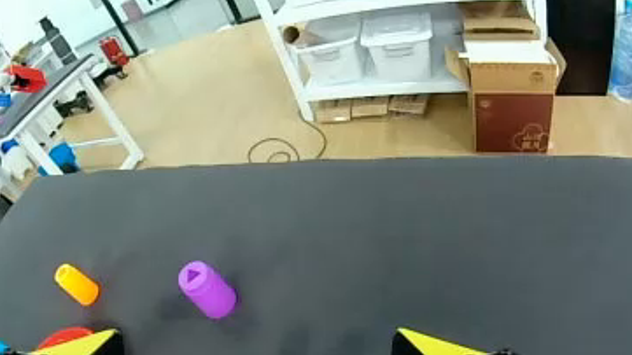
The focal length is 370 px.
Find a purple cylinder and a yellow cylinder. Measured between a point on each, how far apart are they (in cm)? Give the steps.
Purple cylinder: pixel (198, 280), depth ~ 31.5 cm
Yellow cylinder: pixel (70, 278), depth ~ 40.0 cm
Offset across the image ~ 18.2 cm
Depth offset = 40.0 - 31.5 = 8.5 cm
Distance = sqrt(offset across the image**2 + depth offset**2) = sqrt(18.2**2 + 8.5**2) = 20.1 cm
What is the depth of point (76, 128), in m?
3.013
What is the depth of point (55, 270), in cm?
50.1
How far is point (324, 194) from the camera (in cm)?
40.0
